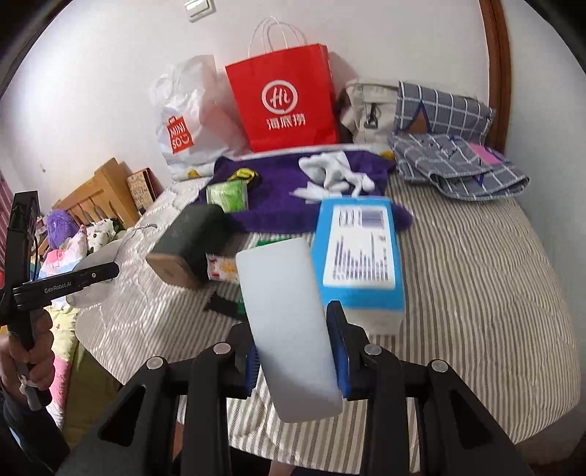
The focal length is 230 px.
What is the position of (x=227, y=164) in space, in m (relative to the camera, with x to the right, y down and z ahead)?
(-0.169, -0.202, 0.499)

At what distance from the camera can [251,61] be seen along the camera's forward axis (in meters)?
0.377

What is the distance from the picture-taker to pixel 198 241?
0.936 ft

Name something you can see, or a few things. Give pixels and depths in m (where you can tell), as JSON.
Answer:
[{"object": "mesh pouch", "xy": [99, 257]}, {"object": "white foam block", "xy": [285, 311], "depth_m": 0.091}]

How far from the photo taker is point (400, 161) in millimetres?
370

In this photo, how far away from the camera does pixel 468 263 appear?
0.787ft

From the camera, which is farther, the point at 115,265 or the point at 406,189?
the point at 406,189

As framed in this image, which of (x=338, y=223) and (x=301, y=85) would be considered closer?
(x=338, y=223)

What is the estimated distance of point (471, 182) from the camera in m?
0.304

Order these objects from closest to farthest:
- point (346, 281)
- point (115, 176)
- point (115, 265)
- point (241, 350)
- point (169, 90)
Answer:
point (241, 350)
point (346, 281)
point (115, 265)
point (169, 90)
point (115, 176)

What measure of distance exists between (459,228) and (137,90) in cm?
103.4

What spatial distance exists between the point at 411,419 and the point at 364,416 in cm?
4.6

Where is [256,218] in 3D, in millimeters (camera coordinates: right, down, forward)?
(-61, -45, 335)

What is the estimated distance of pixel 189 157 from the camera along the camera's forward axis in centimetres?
52.7

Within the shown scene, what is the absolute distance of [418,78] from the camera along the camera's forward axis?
0.408 m

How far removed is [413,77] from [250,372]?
0.687 metres

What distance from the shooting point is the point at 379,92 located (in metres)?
0.387

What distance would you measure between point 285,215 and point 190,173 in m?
0.404
